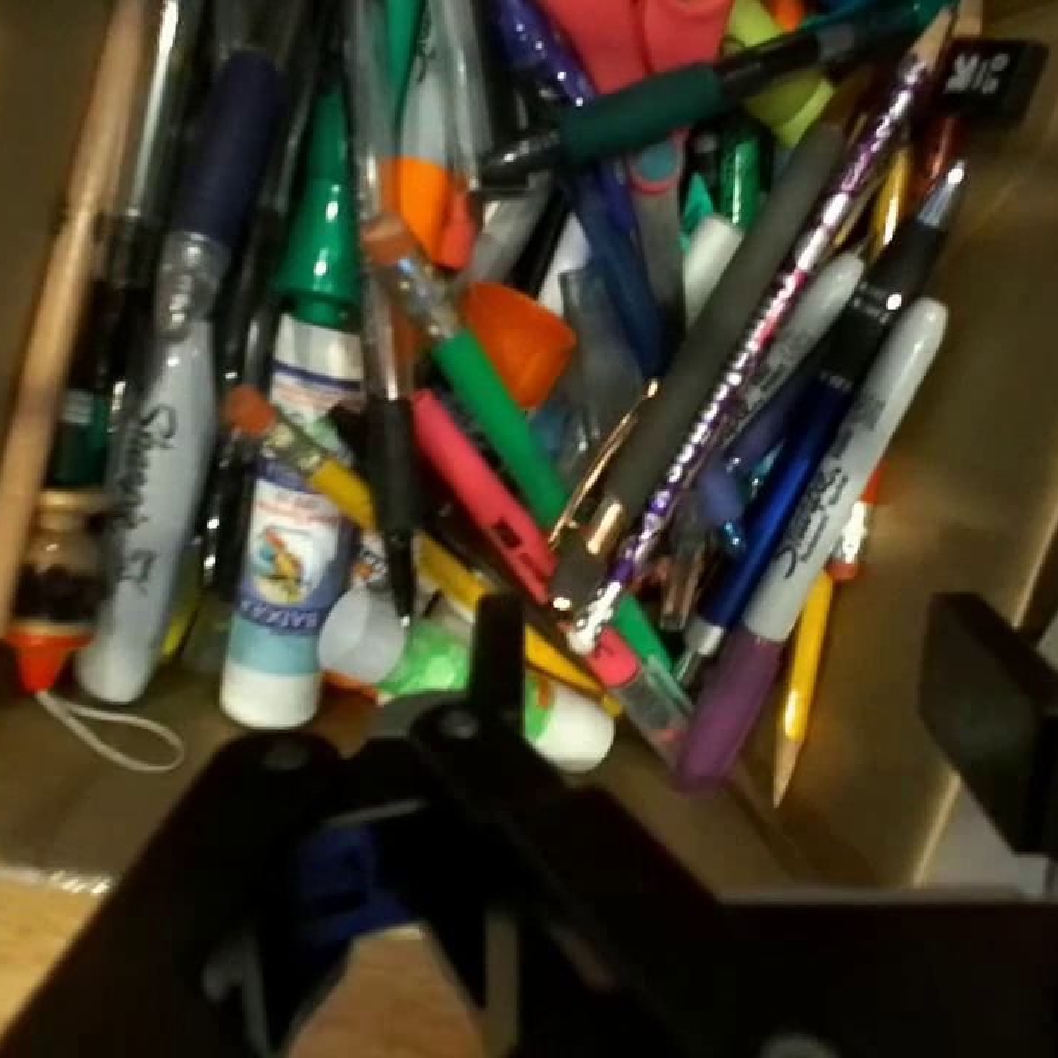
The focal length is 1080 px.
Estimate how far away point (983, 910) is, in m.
0.094
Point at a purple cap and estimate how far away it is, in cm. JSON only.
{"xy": [731, 700], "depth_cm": 27.5}
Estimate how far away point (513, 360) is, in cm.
23.1
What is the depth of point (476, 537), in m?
0.240
